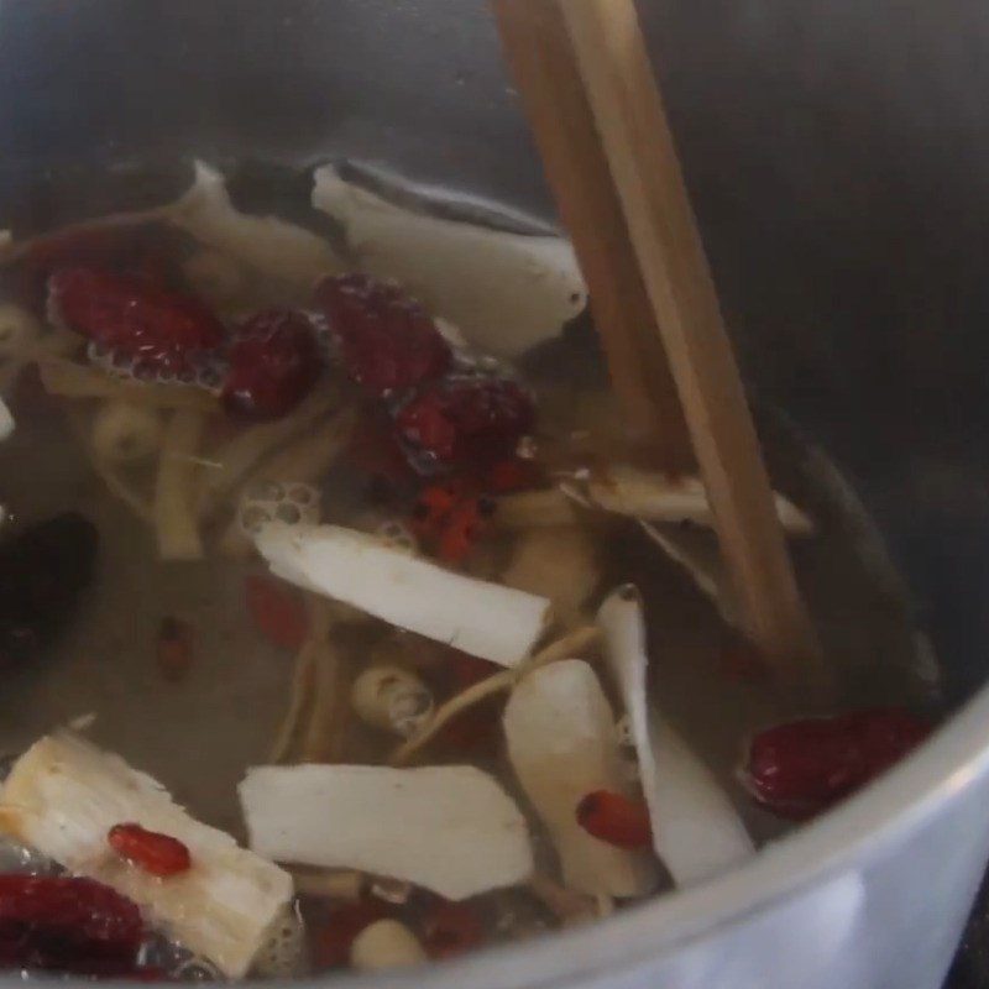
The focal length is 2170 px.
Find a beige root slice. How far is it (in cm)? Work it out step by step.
Position in the image: (495, 687)
Edges: (388, 759), (594, 626)
Apparent size = sqrt((594 - 388)^2 + (759 - 626)^2) = 245 px
Actual size: about 4.1 cm
Depth = focal length * actual size / apparent size = 2170 * 4.1 / 245 = 36.3 cm
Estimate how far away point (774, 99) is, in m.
0.387
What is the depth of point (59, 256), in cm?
44.4
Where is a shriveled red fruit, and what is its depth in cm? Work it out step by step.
Position in the image: (826, 757)
Edges: (747, 786), (925, 722)
Apparent size = sqrt((925 - 747)^2 + (786 - 722)^2) = 189 px
Actual size: about 3.0 cm
Depth = focal length * actual size / apparent size = 2170 * 3.0 / 189 = 34.4 cm
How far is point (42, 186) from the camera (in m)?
0.456
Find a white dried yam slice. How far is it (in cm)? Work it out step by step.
Position in the image: (669, 762)
Edges: (607, 601), (711, 875)
Apparent size = sqrt((711 - 607)^2 + (875 - 601)^2) = 293 px
Actual size: about 4.7 cm
Depth = focal length * actual size / apparent size = 2170 * 4.7 / 293 = 34.8 cm
